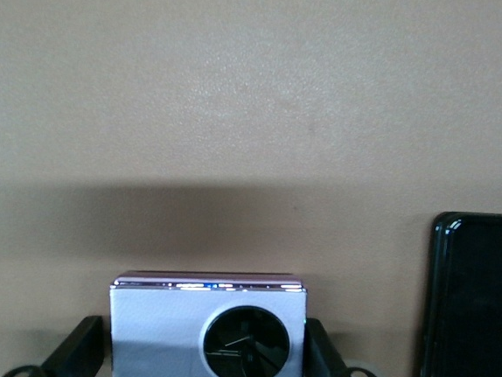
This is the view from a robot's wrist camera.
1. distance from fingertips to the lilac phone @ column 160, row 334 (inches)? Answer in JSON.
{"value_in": 1.7}
